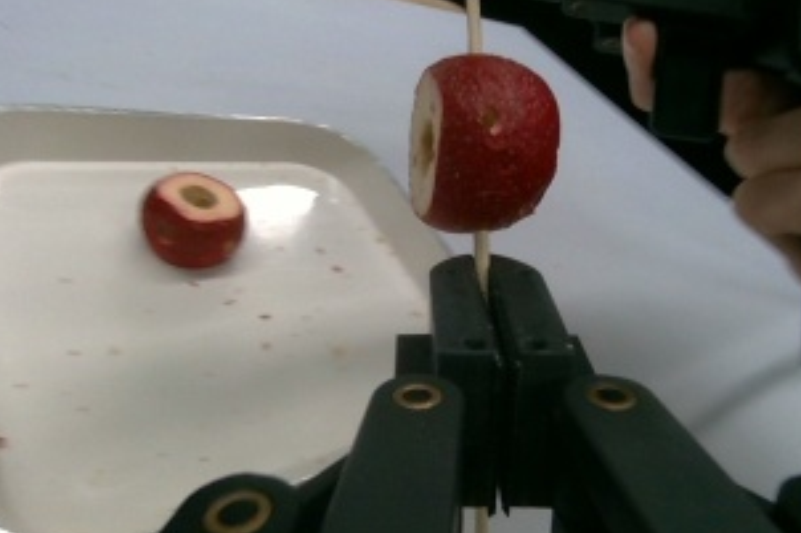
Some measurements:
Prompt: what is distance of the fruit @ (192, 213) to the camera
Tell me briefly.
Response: I'd estimate 17cm.

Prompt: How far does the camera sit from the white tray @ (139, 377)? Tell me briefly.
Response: 15cm or so.

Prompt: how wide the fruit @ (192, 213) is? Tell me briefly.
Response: It measures about 3cm.

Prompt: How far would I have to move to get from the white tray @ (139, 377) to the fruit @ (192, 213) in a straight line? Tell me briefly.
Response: approx 5cm

